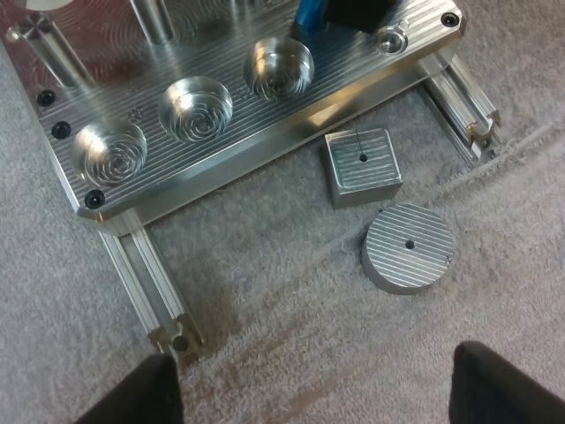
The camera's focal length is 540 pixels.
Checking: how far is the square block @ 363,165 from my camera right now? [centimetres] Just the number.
31.7
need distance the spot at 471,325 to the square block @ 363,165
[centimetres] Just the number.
11.4
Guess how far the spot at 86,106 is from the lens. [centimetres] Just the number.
29.8
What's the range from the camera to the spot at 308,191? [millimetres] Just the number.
343
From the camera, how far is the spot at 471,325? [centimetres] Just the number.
31.8
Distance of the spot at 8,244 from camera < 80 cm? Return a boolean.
True
